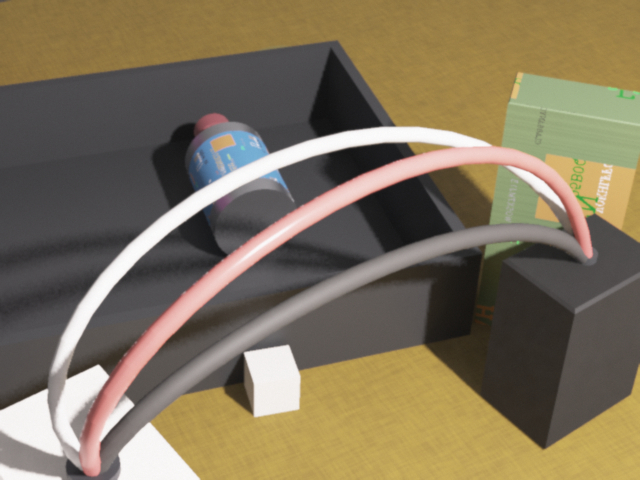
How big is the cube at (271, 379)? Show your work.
Physical size ≈ 4.2 cm
Edges: (266, 349), (277, 412)
Size in the image = √((277 − 266)² + (412 − 349)²) = 64 px
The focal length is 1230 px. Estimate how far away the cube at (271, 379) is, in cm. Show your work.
Depth = focal length × physical size / size in the image = 1230 × 4.2 / 64 = 80.7 cm
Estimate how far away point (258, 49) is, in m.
1.184
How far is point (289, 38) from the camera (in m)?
1.203
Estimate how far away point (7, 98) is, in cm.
97.5
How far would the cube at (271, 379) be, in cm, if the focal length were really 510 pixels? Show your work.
Depth = focal length × physical size / size in the image = 510 × 4.2 / 64 = 33.5 cm
